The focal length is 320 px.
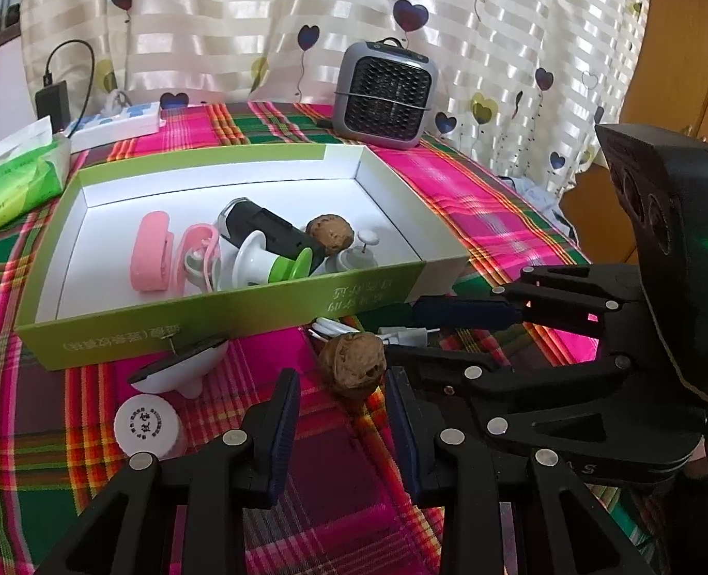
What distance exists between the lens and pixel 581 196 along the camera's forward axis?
0.782 meters

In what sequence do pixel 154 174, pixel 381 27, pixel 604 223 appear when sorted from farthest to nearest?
pixel 604 223, pixel 381 27, pixel 154 174

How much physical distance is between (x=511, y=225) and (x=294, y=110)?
0.356m

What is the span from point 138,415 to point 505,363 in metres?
0.189

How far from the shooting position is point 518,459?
0.231 ft

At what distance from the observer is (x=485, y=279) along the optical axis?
225 millimetres

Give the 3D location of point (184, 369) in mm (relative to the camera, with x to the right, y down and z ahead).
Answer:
(-59, 28, 96)

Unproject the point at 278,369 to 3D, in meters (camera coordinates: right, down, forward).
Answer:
(-0.034, 0.037, 0.138)

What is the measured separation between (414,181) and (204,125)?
26.9cm

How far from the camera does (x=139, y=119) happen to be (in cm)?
27.4

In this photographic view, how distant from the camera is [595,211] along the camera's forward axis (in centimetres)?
76.2

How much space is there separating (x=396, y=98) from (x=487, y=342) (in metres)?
0.301

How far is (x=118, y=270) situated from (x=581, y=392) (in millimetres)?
232

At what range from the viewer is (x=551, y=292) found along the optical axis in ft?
0.437

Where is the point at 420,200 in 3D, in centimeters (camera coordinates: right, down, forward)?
(4.6, -6.0, 21.1)

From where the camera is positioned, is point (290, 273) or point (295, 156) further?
point (295, 156)

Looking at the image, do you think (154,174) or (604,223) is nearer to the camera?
(154,174)

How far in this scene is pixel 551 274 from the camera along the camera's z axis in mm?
145

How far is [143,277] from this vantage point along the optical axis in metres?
0.133

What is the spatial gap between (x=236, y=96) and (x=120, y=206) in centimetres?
33.0

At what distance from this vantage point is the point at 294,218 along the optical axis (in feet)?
0.719

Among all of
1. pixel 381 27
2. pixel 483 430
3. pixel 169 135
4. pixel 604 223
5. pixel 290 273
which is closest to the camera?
pixel 483 430

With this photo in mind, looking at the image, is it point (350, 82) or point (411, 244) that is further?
point (350, 82)
